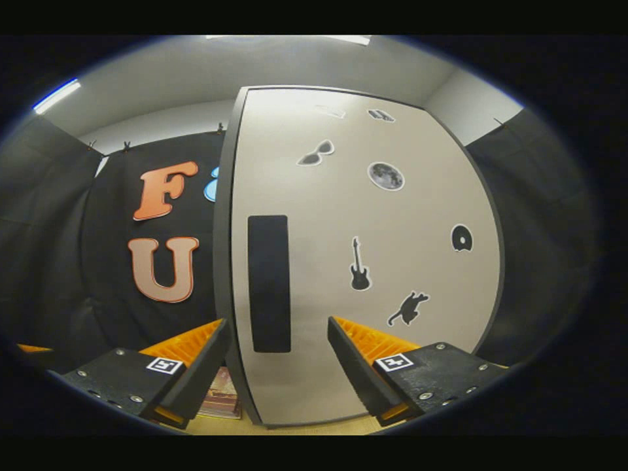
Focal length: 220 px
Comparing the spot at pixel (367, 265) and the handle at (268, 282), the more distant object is the spot at pixel (367, 265).
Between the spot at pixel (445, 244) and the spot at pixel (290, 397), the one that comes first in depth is the spot at pixel (290, 397).
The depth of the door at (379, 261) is 19.9 centimeters.
